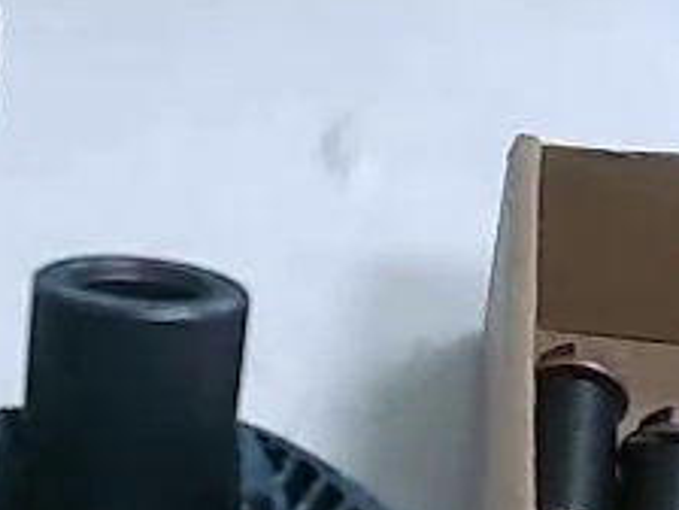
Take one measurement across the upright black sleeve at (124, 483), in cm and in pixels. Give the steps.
Actual span ≈ 2.1 cm
Edge pixels: (16, 474), (240, 494)
Span in pixels = √((240 - 16)² + (494 - 474)²) = 225 px
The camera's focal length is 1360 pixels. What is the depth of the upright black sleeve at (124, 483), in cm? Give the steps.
Depth = focal length · actual span / span in pixels = 1360 · 2.1 / 225 = 12.7 cm
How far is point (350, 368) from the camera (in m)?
0.288
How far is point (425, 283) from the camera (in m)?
0.308
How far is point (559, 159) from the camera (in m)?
0.264
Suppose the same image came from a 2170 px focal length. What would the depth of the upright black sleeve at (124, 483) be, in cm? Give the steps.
Depth = focal length · actual span / span in pixels = 2170 · 2.1 / 225 = 20.3 cm
